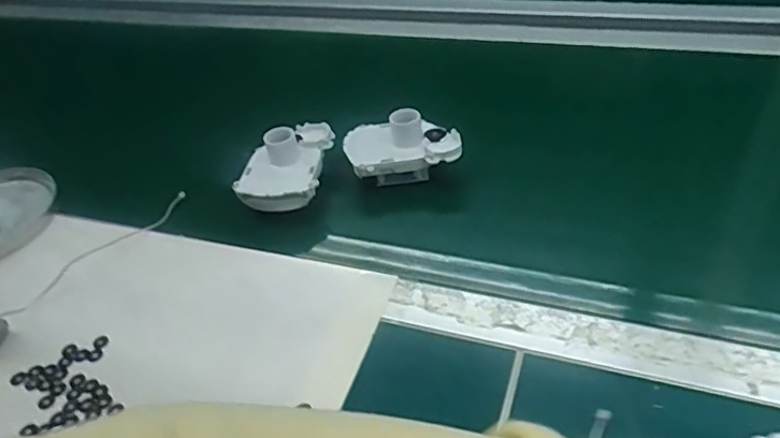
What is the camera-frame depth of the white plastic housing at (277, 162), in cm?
55.4
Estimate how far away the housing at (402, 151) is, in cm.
55.2
